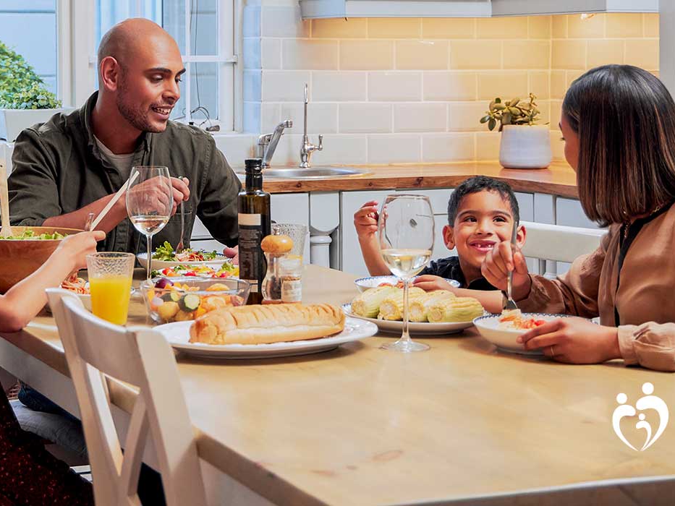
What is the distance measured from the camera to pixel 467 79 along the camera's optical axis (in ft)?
16.1

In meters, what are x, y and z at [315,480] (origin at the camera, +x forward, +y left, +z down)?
(1.11, 0.02, 0.20)

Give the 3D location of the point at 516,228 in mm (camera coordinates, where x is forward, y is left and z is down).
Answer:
(1905, -274, -37)

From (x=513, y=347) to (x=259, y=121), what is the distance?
2999 mm

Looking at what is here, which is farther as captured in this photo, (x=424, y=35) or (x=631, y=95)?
(x=424, y=35)

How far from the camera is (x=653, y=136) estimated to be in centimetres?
183

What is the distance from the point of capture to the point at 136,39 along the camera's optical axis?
290 centimetres

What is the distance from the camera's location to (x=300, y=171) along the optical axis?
4.51 m

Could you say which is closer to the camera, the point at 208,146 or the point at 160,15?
the point at 208,146

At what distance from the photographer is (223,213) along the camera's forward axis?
3051 mm

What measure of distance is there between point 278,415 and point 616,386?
0.43m

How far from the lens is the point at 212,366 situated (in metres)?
1.63

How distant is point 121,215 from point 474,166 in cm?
242

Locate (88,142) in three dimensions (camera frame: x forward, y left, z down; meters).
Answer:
(2.90, 0.58, -0.26)

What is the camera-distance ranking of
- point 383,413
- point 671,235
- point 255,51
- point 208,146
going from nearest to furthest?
1. point 383,413
2. point 671,235
3. point 208,146
4. point 255,51

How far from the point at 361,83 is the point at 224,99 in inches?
20.6

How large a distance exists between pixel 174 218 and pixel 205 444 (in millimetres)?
1782

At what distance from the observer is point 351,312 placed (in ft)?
6.45

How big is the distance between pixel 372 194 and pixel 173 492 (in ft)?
9.55

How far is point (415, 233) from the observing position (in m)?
1.66

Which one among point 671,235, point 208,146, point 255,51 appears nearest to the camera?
point 671,235

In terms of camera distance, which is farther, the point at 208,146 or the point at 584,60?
the point at 584,60

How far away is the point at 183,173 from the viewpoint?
3.01 m
